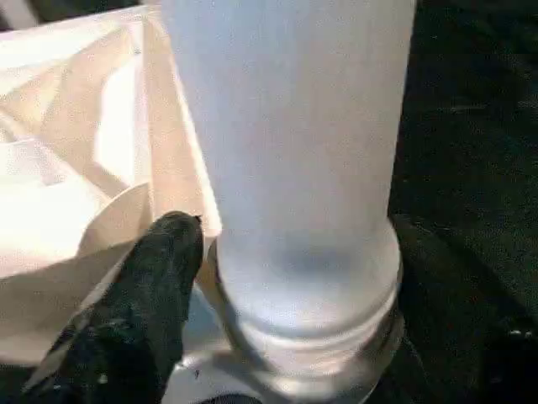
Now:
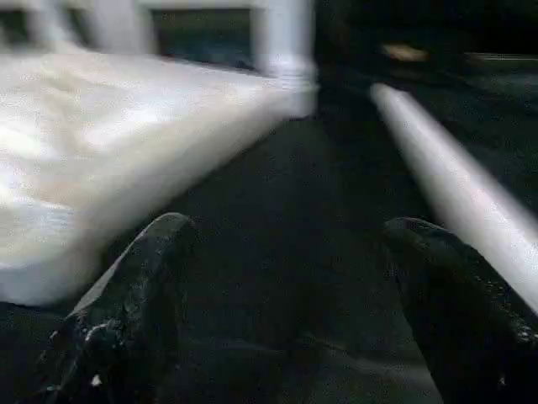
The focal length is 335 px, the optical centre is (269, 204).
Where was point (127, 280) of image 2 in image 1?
on the gripper
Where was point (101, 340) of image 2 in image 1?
on the gripper
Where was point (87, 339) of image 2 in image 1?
on the gripper
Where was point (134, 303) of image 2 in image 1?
on the gripper
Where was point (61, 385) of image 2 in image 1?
on the gripper
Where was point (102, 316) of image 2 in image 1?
on the gripper
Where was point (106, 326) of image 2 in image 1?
on the gripper
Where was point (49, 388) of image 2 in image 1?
on the gripper
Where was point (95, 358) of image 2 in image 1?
on the gripper
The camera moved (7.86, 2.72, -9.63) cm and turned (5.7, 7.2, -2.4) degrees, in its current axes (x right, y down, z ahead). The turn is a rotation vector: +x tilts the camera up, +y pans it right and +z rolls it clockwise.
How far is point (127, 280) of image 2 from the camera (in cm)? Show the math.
Same point in image 1: it moves with the camera, so can't triangulate
Depth ~ 6.8 cm
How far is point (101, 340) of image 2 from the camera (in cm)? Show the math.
Same point in image 1: it moves with the camera, so can't triangulate
Depth ~ 5.5 cm
